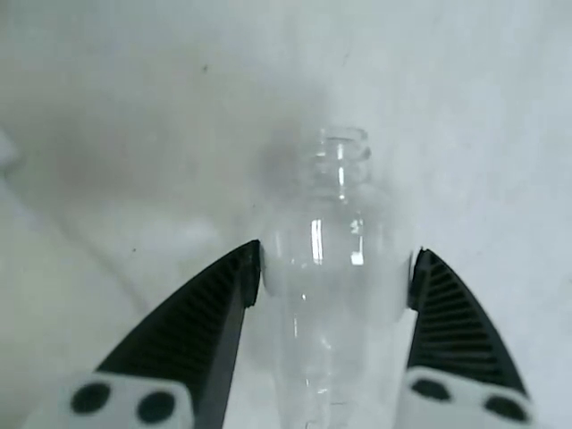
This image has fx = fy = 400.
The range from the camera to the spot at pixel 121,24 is 115 mm.
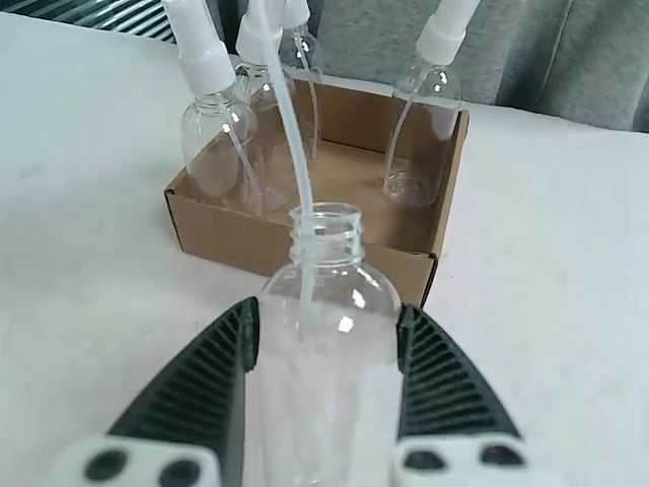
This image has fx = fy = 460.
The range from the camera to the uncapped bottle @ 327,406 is 140 mm.
